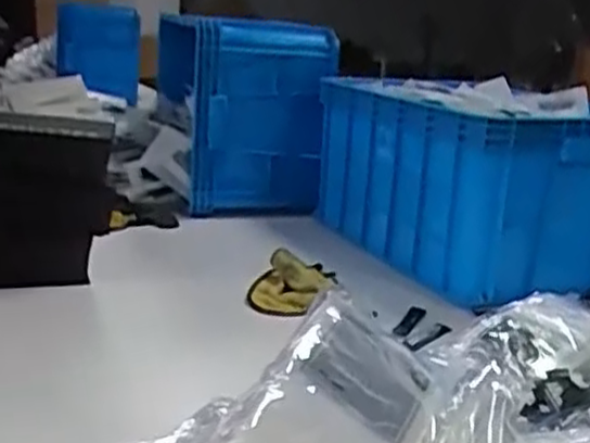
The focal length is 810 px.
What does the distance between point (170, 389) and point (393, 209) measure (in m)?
0.522

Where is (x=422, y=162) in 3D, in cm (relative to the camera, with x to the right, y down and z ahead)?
(22.7, -10.5, 144.4)

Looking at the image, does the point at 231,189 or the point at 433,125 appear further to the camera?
the point at 231,189

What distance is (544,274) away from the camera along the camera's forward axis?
135.5 centimetres

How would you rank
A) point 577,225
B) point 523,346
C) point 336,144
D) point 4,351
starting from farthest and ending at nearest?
point 336,144
point 577,225
point 4,351
point 523,346

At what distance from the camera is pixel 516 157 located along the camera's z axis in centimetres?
130.4

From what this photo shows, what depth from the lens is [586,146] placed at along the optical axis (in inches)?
52.66

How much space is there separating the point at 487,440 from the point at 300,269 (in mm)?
813

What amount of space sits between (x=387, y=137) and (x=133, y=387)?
2.146 ft

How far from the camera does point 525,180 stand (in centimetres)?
132.9

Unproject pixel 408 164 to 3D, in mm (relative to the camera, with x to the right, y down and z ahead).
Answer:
(205, -103, 1468)

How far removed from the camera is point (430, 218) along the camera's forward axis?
4.660 feet

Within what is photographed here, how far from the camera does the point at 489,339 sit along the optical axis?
992 mm

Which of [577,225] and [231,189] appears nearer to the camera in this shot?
[577,225]

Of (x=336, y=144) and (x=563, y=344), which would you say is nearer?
(x=563, y=344)

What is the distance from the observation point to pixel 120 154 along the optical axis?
198.2 centimetres

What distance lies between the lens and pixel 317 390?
0.552m

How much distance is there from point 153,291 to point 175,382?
0.497 feet

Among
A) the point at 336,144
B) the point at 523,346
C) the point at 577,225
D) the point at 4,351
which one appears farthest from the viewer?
the point at 336,144

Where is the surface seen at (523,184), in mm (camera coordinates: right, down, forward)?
(376, -62, 1331)

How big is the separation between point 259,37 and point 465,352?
0.857 meters

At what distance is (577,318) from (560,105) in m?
0.706

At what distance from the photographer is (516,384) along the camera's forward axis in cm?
91.2
